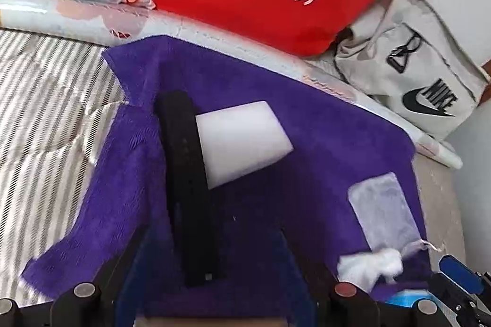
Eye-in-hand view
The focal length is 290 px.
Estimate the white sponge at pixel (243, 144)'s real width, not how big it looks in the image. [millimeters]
54 mm

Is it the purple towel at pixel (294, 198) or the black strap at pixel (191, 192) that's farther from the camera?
The purple towel

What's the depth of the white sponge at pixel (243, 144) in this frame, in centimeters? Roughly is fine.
22 cm

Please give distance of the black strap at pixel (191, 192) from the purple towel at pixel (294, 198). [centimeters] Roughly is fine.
11 cm

